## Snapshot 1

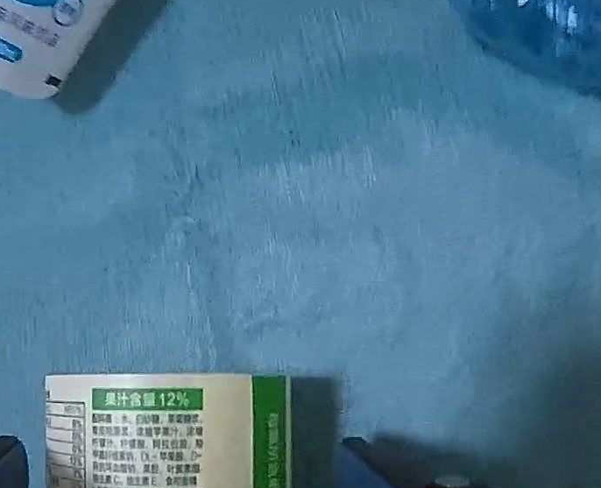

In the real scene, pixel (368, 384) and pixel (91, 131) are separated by 123 mm, point to point.
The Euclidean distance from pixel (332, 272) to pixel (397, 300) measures 19 mm.
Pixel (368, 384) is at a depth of 170 mm.
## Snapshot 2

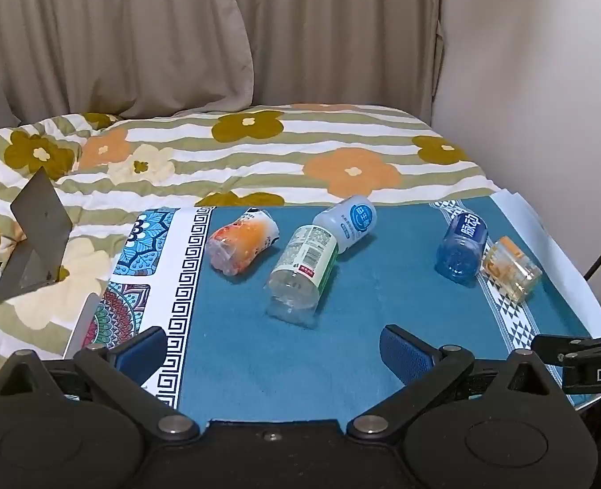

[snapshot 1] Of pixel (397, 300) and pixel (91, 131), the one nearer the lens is pixel (397, 300).
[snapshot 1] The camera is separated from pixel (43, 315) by 205 mm.
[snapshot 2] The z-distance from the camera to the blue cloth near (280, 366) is 321 mm.
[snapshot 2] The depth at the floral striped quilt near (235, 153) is 995 mm.
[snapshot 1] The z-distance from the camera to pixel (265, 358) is 180 mm.
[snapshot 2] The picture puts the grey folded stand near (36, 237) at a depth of 540 mm.
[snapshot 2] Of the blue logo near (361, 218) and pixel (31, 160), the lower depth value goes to the blue logo near (361, 218).
